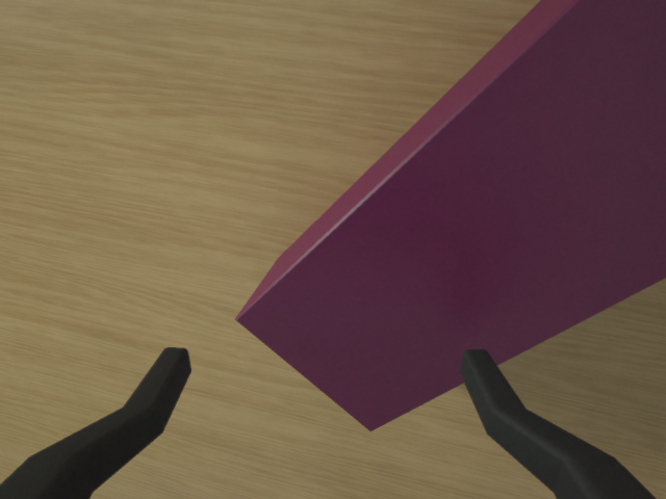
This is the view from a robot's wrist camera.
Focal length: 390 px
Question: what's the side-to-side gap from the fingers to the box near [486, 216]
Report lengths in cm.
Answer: The lateral shift required before the jaws line up with the box near [486, 216] is 5 cm right.

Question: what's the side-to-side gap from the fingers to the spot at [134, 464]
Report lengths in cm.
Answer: The lateral shift required before the jaws line up with the spot at [134, 464] is 17 cm left.

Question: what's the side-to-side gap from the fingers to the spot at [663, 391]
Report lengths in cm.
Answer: The lateral shift required before the jaws line up with the spot at [663, 391] is 17 cm right.

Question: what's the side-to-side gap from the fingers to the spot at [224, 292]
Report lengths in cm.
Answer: The lateral shift required before the jaws line up with the spot at [224, 292] is 6 cm left.

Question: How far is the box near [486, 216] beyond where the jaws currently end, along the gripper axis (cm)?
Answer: The axial distance from the jaws to the box near [486, 216] is 1 cm.

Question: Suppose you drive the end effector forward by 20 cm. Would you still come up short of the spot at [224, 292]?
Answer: No.

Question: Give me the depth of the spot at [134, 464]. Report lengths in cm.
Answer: Relative to the camera, the spot at [134, 464] sits at a depth of 34 cm.

